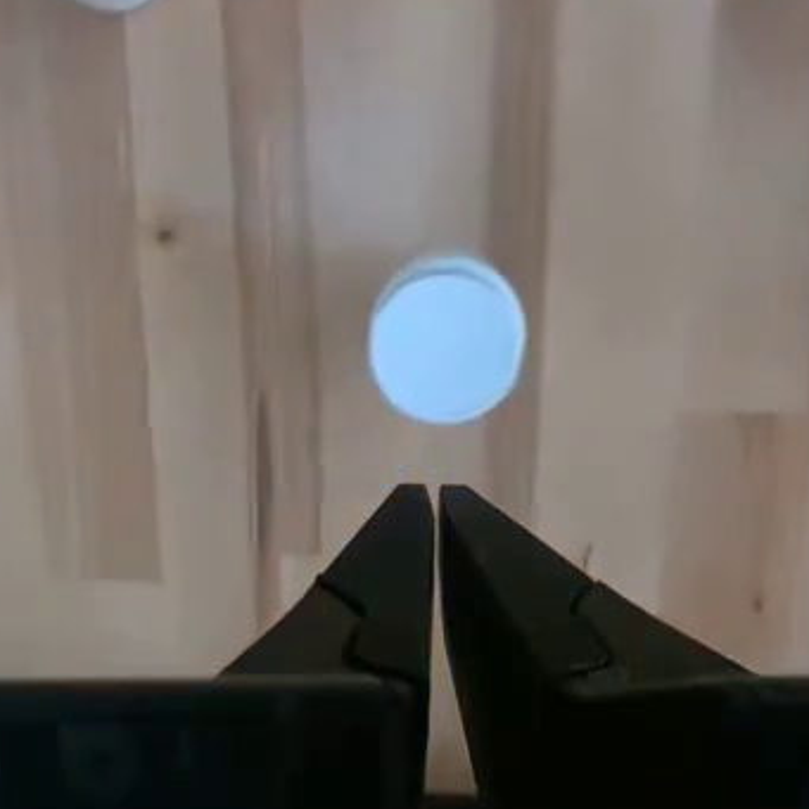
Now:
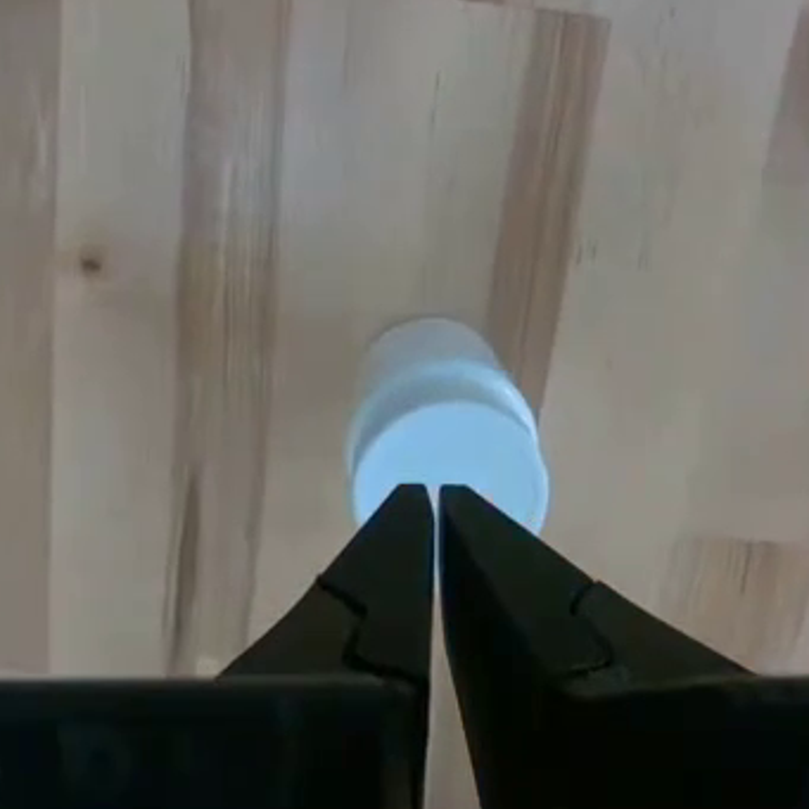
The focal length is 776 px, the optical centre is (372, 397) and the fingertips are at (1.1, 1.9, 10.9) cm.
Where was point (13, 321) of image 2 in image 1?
[110, 289]
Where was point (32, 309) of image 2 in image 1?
[123, 280]
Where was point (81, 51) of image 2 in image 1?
[144, 67]
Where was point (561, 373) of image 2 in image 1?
[556, 285]
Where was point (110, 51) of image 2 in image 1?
[166, 64]
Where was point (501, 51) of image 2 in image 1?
[473, 21]
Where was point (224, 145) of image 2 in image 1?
[260, 132]
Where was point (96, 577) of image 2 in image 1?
[192, 497]
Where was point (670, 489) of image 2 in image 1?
[667, 374]
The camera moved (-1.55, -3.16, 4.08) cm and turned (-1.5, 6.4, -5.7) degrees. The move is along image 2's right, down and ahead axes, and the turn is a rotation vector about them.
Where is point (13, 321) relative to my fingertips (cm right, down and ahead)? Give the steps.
Same point in image 1: (110, 289)
Lens distortion: small
Corrected for the turn = (110, 289) rotated by (1.5, -6.4, 5.7) degrees = (22, 232)
Disparity in y = 232 - 321 = -89 px
Pixels from centre = 232 - 397 = -165 px
Depth = (focal length · move down - pixels from centre · move ahead) / disparity = (776 · (-3.16) - (-165) · 4.08) / (-89) = (-2452.16 - (-673.2)) / (-89) = -1778.96 / (-89) = 20.0 cm
Right of the camera = (x - centre x) · depth / focal length = (13 - 372) · 20.0 / 776 = -9.3 cm
Down from the camera = (y - centre y) · depth / focal length = (321 - 397) · 20.0 / 776 = -2.0 cm
Offset = (right, down, depth) - fingertips = (-9.3, -2.0, 20.0) - (1.1, 1.9, 10.9) = (-10.4, -3.9, 9.1) cm
Between the fingers? no
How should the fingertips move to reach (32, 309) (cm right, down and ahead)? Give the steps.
Same point in image 1: (123, 280)
Lens distortion: small
Corrected for the turn = (123, 280) rotated by (1.5, -6.4, 5.7) degrees = (37, 224)
Disparity in y = 224 - 309 = -85 px
Pixels from centre = 224 - 397 = -173 px
Depth = (focal length · move down - pixels from centre · move ahead) / disparity = (776 · (-3.16) - (-173) · 4.08) / (-85) = (-2452.16 - (-705.84)) / (-85) = -1746.32 / (-85) = 20.5 cm
Right of the camera = (x - centre x) · depth / focal length = (32 - 372) · 20.5 / 776 = -9.0 cm
Down from the camera = (y - centre y) · depth / focal length = (309 - 397) · 20.5 / 776 = -2.3 cm
Offset = (right, down, depth) - fingertips = (-9.0, -2.3, 20.5) - (1.1, 1.9, 10.9) = (-10.1, -4.2, 9.6) cm
Between the fingers? no
